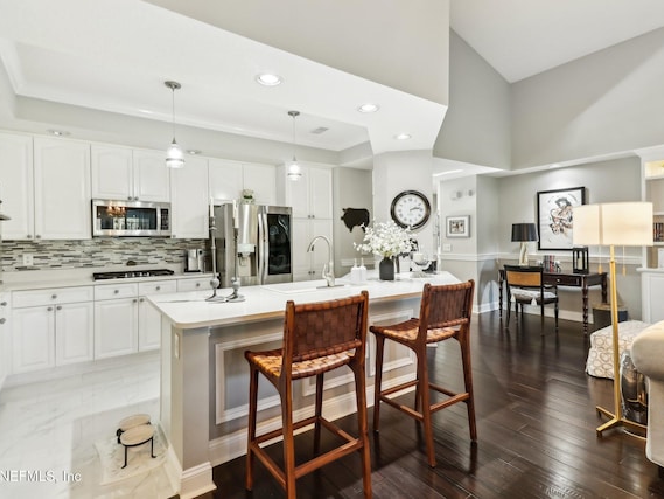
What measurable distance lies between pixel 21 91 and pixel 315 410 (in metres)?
3.76

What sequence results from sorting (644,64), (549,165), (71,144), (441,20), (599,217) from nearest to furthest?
(599,217) < (441,20) < (71,144) < (644,64) < (549,165)

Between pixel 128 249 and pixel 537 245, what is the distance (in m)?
5.98

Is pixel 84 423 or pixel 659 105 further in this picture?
pixel 659 105

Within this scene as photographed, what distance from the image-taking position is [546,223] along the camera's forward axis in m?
5.58

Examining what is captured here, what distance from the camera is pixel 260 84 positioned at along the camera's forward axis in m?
2.49

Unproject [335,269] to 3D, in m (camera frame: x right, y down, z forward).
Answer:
(0.05, 0.31, 5.47)

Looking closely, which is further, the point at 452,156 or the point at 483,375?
the point at 452,156

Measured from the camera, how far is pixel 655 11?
13.1ft

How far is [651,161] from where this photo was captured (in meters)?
4.41

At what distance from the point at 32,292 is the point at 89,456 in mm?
1931

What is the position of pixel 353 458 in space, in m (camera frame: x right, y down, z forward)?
(0.12, 1.22, 2.05)

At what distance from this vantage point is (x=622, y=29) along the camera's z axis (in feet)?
14.2

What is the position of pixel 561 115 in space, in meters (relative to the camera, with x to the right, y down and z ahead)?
(3.25, -1.90, 5.05)

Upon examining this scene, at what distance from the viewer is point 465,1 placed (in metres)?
4.16

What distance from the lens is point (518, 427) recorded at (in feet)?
7.80

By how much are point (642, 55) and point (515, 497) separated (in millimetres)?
5254

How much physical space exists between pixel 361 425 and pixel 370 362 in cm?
105

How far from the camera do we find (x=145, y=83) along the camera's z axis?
3.16 meters

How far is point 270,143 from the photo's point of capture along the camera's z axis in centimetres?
470

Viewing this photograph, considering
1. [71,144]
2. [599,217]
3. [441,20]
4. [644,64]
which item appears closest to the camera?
[599,217]

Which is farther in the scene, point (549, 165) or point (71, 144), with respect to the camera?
point (549, 165)

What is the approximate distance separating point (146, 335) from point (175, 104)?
249cm
